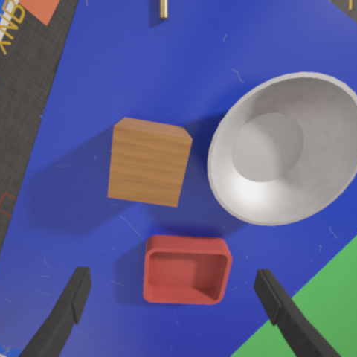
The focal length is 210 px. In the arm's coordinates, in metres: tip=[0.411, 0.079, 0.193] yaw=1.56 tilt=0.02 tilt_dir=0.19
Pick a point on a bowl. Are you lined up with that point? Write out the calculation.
Bowl: at (288, 148)
Where the gripper would land: (164, 183)
Error right in the picture ≈ 0.112 m
Error up in the picture ≈ 0.039 m
Picture right, in the arm's axes = (cos(yaw), sin(yaw)) = (cos(1.56), sin(1.56)) = (0.011, 1.000)
Picture up, in the arm's axes = (-sin(yaw), cos(yaw)) = (-1.000, 0.011)
Move = error right · picture right + error up · picture up = 0.112 · (0.011, 1.000) + 0.039 · (-1.000, 0.011) = (-0.038, 0.112) m
Goal = tip + move = (0.411, 0.079) + (-0.038, 0.112) = (0.373, 0.191) m
Distance to move = √((-0.038)² + 0.112²) = 0.118 m
Lined up (within 0.02 m)? 0.118 ≥ 0.02, so no
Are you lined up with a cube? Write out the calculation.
Cube: at (148, 161)
Where the gripper would land: (164, 183)
Error right in the picture ≈ -0.014 m
Error up in the picture ≈ 0.040 m
Picture right, in the arm's axes = (cos(yaw), sin(yaw)) = (cos(1.56), sin(1.56)) = (0.011, 1.000)
Picture up, in the arm's axes = (-sin(yaw), cos(yaw)) = (-1.000, 0.011)
Move = error right · picture right + error up · picture up = -0.014 · (0.011, 1.000) + 0.040 · (-1.000, 0.011) = (-0.040, -0.014) m
Goal = tip + move = (0.411, 0.079) + (-0.040, -0.014) = (0.371, 0.065) m
Distance to move = √((-0.040)² + (-0.014)²) = 0.042 m
Lined up (within 0.02 m)? 0.042 ≥ 0.02, so no
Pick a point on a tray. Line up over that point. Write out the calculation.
Tray: at (186, 269)
Where the gripper would land: (164, 183)
Error right in the picture ≈ 0.029 m
Error up in the picture ≈ -0.108 m
Picture right, in the arm's axes = (cos(yaw), sin(yaw)) = (cos(1.56), sin(1.56)) = (0.011, 1.000)
Picture up, in the arm's axes = (-sin(yaw), cos(yaw)) = (-1.000, 0.011)
Move = error right · picture right + error up · picture up = 0.029 · (0.011, 1.000) + (-0.108) · (-1.000, 0.011) = (0.108, 0.028) m
Goal = tip + move = (0.411, 0.079) + (0.108, 0.028) = (0.519, 0.107) m
Distance to move = √(0.108² + 0.028²) = 0.112 m
Lined up before the move (within 0.02 m)? 0.112 ≥ 0.02, so no
